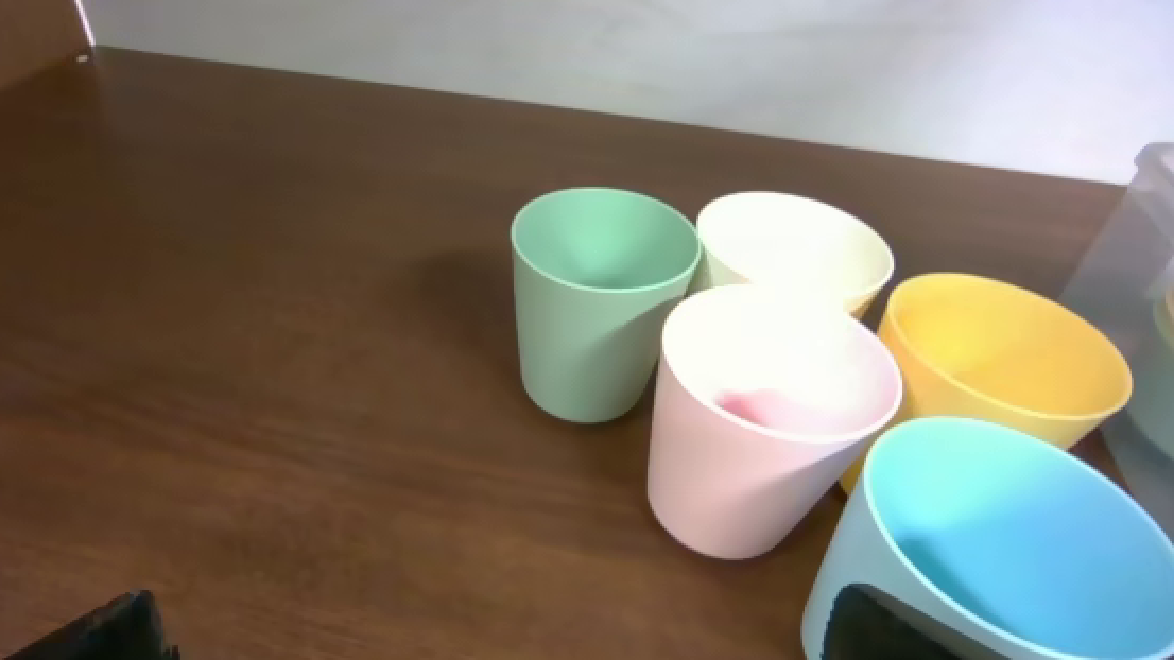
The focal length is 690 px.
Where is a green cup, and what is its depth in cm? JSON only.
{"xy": [603, 242], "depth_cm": 31.1}
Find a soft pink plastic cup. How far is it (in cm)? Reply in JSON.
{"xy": [780, 389], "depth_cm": 27.0}
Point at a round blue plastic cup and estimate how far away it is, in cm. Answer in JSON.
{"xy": [992, 529], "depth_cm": 21.9}
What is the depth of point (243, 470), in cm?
28.9
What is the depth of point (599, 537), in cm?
27.3
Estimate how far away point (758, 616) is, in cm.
25.2
